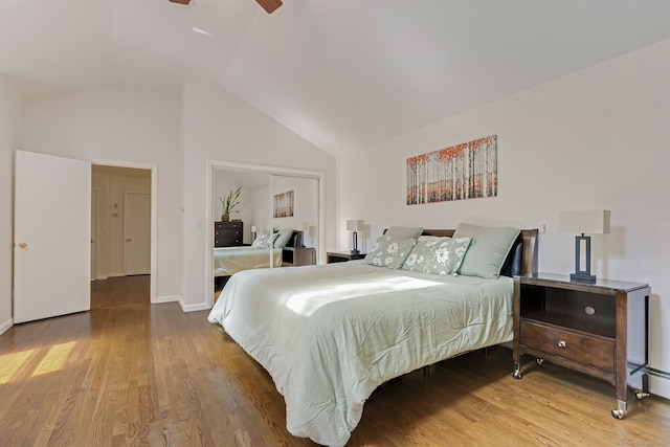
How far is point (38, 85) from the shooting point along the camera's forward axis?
3723 mm

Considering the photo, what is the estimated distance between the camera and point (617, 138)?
7.63ft

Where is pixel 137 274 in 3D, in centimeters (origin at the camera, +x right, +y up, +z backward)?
(-432, -112, -708)

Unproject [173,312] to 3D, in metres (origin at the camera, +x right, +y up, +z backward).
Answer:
(-2.06, -1.13, -4.12)

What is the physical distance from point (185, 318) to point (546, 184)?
4005mm

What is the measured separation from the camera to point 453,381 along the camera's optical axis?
2311 millimetres

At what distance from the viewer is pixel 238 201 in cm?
469

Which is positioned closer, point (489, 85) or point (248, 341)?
point (248, 341)

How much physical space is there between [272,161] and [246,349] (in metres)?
3.12

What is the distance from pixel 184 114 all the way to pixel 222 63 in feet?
2.84

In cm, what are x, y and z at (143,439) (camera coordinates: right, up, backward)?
(-97, -109, -164)

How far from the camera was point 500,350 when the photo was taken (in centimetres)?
294

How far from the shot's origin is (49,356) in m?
2.69

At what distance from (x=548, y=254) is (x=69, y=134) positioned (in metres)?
5.63

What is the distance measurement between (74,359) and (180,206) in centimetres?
251

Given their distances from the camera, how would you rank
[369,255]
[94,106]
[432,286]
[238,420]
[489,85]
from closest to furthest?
[238,420] → [432,286] → [489,85] → [369,255] → [94,106]

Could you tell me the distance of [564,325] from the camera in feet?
7.35

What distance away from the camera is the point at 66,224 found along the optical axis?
3953 millimetres

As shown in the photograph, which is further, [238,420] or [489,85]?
[489,85]

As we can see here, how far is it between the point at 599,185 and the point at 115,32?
182 inches

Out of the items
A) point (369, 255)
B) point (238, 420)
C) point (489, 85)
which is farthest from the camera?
point (369, 255)

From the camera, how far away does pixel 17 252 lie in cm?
359

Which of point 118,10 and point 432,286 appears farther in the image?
point 118,10
